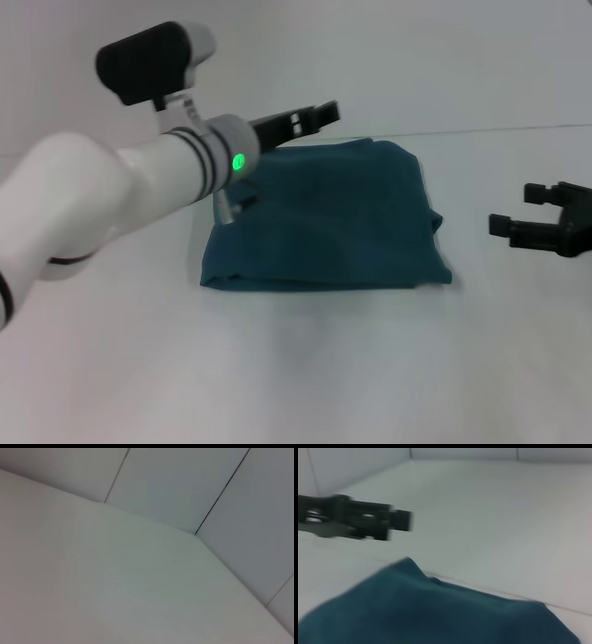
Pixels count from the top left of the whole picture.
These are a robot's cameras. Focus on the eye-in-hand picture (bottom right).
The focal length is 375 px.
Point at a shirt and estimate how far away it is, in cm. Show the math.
Pixel: (430, 631)
Edge pixels: (302, 618), (558, 618)
Apparent span = 558 - 302 = 256 px
Real span ≈ 31.6 cm
Distance from the camera = focal length · real span / apparent span = 375 · 31.6 / 256 = 46.3 cm
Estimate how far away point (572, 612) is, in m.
0.429
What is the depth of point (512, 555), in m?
0.570
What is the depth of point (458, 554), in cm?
60.9
